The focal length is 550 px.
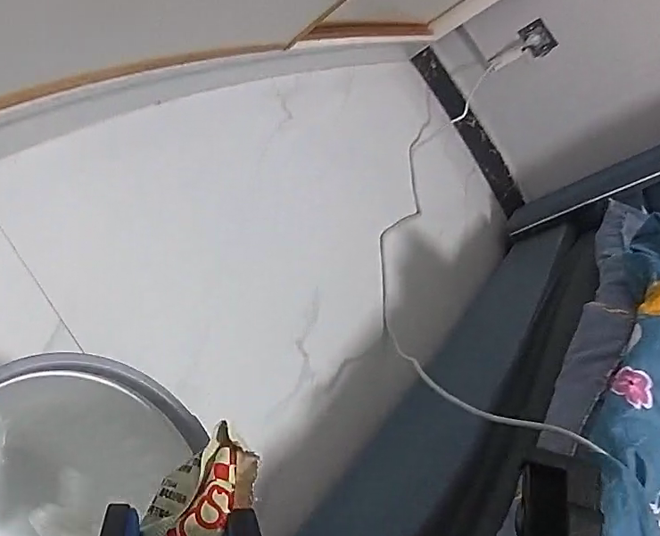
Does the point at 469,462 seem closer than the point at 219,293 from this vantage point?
Yes

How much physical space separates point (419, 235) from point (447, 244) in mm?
109

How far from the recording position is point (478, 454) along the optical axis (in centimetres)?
56.1

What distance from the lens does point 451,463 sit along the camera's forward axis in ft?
1.86

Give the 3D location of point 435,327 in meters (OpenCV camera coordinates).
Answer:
(0.201, 0.104, 1.026)

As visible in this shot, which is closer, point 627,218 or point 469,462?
point 469,462

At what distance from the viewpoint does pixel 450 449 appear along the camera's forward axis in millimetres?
597

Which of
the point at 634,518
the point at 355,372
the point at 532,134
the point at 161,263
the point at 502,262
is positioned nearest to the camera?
the point at 634,518

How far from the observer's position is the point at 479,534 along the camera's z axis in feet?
1.48

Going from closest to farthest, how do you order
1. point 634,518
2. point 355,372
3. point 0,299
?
point 634,518, point 0,299, point 355,372

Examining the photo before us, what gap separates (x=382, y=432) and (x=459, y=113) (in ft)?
3.42

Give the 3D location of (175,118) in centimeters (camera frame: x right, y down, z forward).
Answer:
(-20.6, -21.9, 74.4)

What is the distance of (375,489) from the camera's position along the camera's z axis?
60.9 centimetres

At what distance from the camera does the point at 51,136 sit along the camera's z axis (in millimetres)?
578

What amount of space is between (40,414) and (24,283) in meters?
0.25

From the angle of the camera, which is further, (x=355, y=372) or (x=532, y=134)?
(x=532, y=134)

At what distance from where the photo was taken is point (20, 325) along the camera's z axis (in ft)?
1.58

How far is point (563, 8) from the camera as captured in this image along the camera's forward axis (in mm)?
1229

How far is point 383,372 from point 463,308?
13.90 inches

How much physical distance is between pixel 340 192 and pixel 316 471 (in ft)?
1.57

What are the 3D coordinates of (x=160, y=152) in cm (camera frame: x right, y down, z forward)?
(-21.5, -16.0, 70.1)

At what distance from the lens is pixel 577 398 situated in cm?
54.0

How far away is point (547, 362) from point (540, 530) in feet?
1.81
